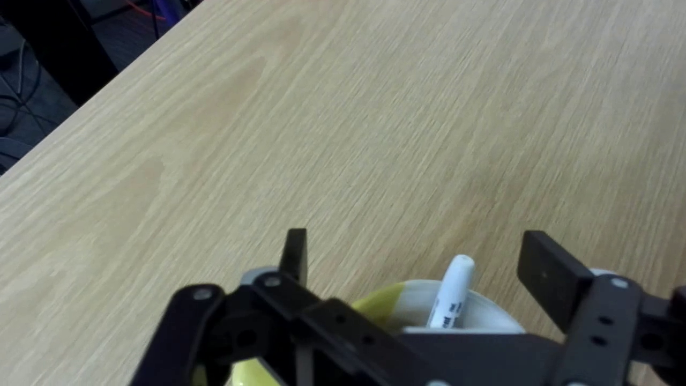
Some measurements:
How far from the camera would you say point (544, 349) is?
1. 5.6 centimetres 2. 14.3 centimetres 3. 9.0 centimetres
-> 3
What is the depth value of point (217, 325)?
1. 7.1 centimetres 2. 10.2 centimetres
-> 2
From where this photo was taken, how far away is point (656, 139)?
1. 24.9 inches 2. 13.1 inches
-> 2
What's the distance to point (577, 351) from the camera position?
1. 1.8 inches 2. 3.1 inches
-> 2
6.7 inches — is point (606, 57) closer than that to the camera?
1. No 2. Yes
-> 1
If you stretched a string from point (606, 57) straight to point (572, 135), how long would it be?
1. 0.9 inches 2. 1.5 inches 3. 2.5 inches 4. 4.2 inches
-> 4
